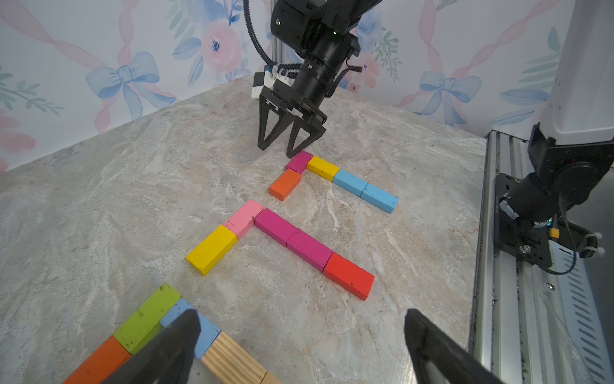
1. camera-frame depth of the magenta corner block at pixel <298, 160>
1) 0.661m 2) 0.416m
2
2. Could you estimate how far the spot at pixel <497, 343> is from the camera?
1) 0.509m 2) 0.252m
2
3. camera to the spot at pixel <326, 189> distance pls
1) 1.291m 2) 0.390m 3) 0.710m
2
